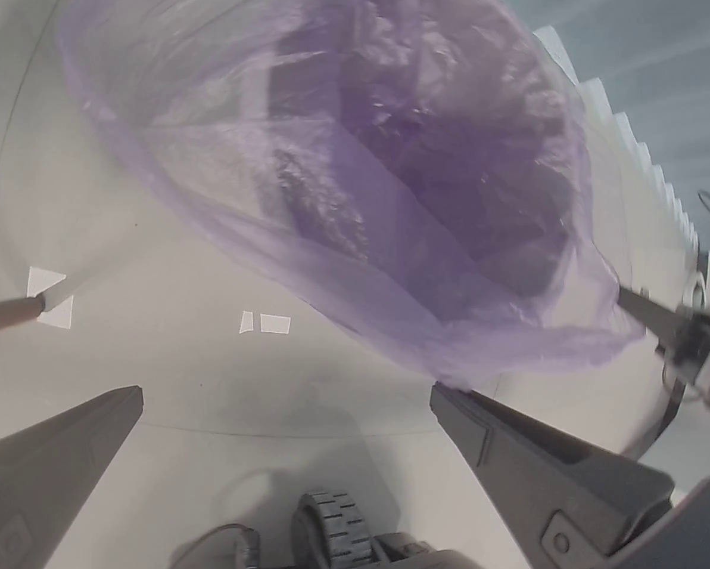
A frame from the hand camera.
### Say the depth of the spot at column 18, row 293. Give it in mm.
211

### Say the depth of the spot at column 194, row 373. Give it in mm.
315

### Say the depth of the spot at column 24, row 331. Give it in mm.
219

